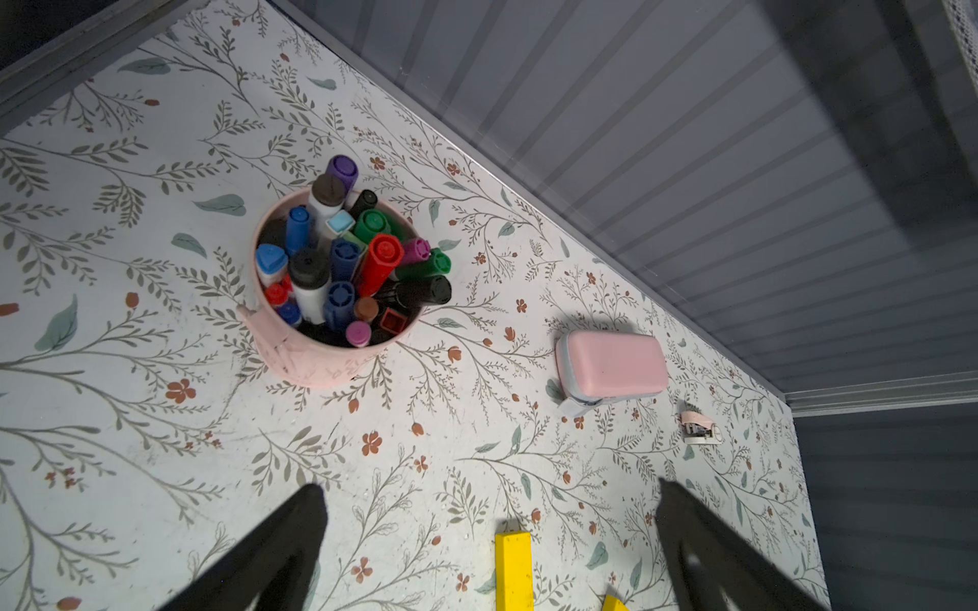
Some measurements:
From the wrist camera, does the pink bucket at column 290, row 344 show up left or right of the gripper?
left

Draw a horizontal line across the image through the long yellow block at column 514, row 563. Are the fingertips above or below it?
above

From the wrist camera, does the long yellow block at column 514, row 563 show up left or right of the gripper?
right

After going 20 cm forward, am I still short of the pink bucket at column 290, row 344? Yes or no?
no

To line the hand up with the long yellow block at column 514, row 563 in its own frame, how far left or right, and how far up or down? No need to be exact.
0.02 m to the right / 0.22 m down

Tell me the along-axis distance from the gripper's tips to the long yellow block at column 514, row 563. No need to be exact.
about 0.10 m

